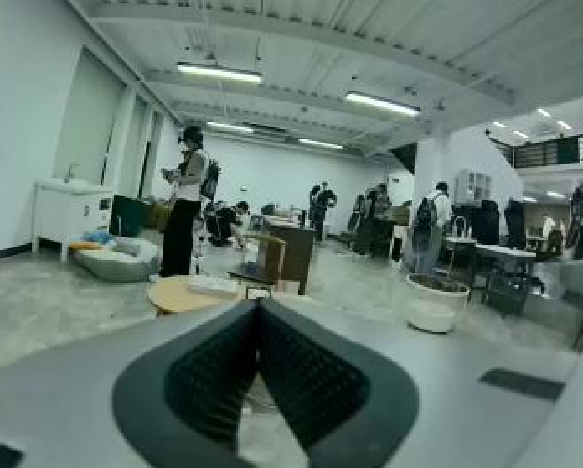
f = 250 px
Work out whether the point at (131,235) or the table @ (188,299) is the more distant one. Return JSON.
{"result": "point at (131,235)"}
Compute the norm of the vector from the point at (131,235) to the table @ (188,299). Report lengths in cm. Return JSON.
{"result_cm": 288}
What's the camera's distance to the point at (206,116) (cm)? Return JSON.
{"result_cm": 456}
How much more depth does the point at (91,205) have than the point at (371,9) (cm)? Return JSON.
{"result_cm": 66}
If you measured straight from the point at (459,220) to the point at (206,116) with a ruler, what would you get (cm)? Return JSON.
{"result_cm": 504}
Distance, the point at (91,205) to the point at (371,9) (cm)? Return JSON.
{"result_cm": 362}
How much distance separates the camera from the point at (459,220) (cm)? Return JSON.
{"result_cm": 388}
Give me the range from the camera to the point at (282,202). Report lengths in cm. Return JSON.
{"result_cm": 539}
